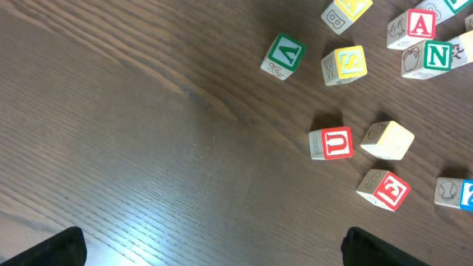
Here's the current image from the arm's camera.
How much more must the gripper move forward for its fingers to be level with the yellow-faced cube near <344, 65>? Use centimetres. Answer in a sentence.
Moving straight along its axis, the tool tip reaches the level of the yellow-faced cube near <344, 65> after 20.1 centimetres.
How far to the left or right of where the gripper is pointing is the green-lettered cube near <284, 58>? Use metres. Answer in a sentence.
Laterally, the green-lettered cube near <284, 58> lies away from the gripper tips by 0.071 metres to the right.
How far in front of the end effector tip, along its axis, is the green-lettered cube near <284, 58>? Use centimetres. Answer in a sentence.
The fingertips would draw even with the green-lettered cube near <284, 58> after a forward move of 20.1 centimetres.
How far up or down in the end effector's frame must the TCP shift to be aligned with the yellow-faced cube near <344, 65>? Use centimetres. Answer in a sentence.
The TCP, moving up or down in the gripper's frame to center on the yellow-faced cube near <344, 65>, needs to go 3.1 centimetres up.
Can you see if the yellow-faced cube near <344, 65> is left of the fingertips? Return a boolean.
False
